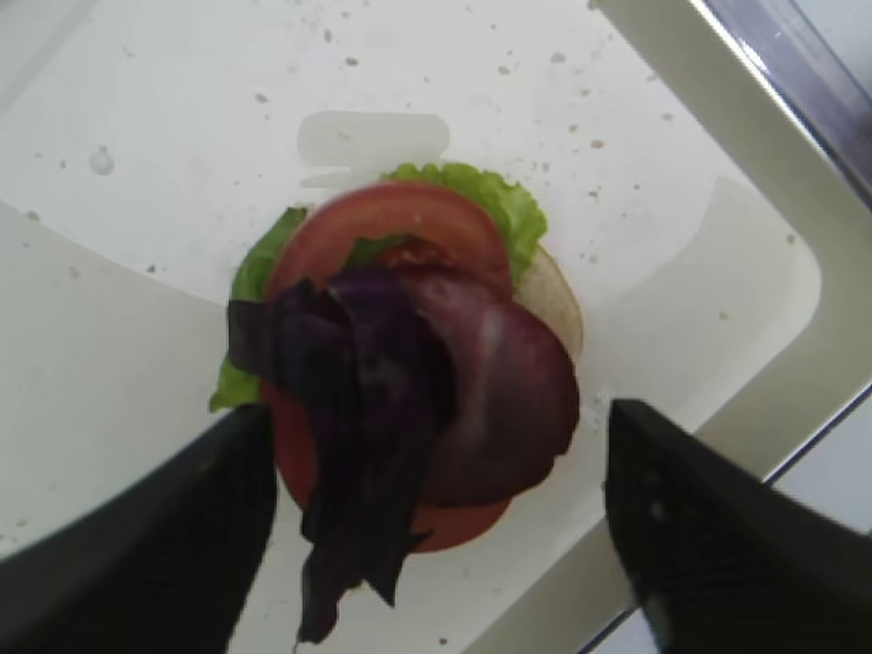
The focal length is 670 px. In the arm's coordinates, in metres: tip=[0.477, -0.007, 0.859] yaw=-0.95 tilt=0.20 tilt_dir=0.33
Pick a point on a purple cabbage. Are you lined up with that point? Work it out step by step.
Purple cabbage: at (410, 394)
Spot straight below the gripper: (436, 416)
Offset right in the picture ≈ -0.005 m
Offset up in the picture ≈ 0.005 m
Picture right, in the arm's axes = (cos(yaw), sin(yaw)) = (cos(-0.95), sin(-0.95)) = (0.582, -0.813)
Picture up, in the arm's axes = (-sin(yaw), cos(yaw)) = (0.813, 0.582)
Move = offset right * picture right + offset up * picture up = -0.005 * (0.582, -0.813) + 0.005 * (0.813, 0.582) = (0.001, 0.007) m
Goal = tip + move = (0.477, -0.007) + (0.001, 0.007) = (0.478, 0.000) m
Distance to move = sqrt(0.001^2 + 0.007^2) = 0.007 m
Lined up (within 0.02 m)? 0.007 < 0.02, so yes
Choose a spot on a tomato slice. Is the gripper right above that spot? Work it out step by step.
Tomato slice: at (386, 229)
Spot straight below the gripper: (436, 416)
Offset right in the picture ≈ -0.010 m
Offset up in the picture ≈ 0.036 m
Picture right, in the arm's axes = (cos(yaw), sin(yaw)) = (cos(-0.95), sin(-0.95)) = (0.582, -0.813)
Picture up, in the arm's axes = (-sin(yaw), cos(yaw)) = (0.813, 0.582)
Move = offset right * picture right + offset up * picture up = -0.010 * (0.582, -0.813) + 0.036 * (0.813, 0.582) = (0.023, 0.029) m
Goal = tip + move = (0.477, -0.007) + (0.023, 0.029) = (0.500, 0.022) m
Distance to move = sqrt(0.023^2 + 0.029^2) = 0.037 m
Lined up (within 0.02 m)? 0.037 >= 0.02, so no
